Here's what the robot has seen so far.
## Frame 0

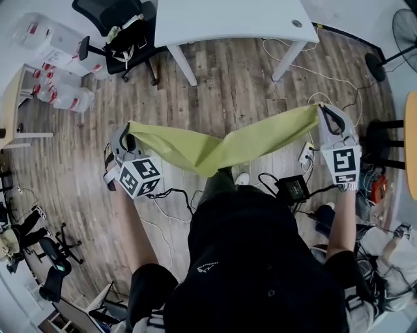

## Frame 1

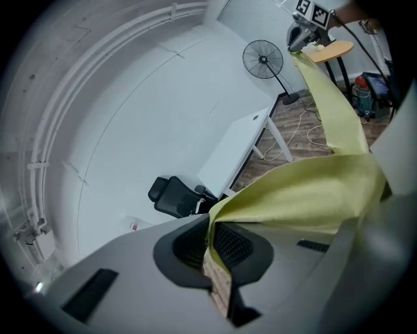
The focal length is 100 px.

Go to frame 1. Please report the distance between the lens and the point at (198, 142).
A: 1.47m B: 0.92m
A: 1.47m
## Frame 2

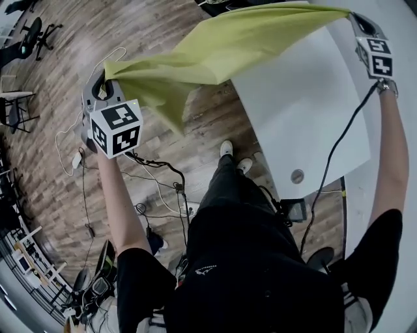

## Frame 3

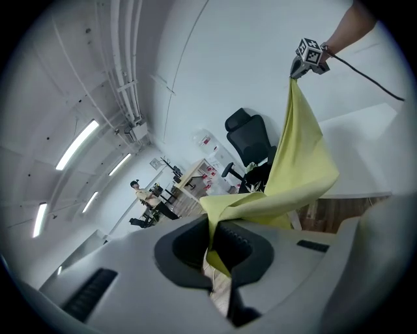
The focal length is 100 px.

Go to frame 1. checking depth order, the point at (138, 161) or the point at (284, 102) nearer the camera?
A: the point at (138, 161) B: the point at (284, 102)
A: the point at (138, 161)
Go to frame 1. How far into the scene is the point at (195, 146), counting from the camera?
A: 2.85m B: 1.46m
B: 1.46m
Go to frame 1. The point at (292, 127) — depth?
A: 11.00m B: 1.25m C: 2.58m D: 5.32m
B: 1.25m
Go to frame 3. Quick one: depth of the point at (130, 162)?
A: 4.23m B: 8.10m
A: 4.23m
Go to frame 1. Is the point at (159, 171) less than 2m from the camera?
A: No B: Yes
B: Yes
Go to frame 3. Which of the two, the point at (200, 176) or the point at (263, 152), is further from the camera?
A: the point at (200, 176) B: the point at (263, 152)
A: the point at (200, 176)
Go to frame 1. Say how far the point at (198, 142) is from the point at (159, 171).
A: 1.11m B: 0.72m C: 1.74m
B: 0.72m
